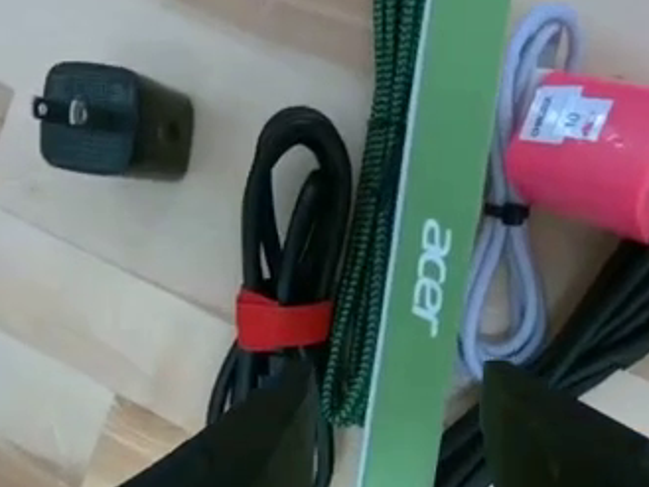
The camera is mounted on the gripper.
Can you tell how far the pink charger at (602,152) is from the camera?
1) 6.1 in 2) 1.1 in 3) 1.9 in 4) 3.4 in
1
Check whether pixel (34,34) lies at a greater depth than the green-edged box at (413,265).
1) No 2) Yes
2
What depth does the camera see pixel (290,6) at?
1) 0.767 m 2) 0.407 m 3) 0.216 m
3
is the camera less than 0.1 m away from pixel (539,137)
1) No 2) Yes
1
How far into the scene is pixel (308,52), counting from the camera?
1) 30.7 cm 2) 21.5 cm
2
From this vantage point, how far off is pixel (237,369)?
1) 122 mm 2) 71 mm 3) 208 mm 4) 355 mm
3
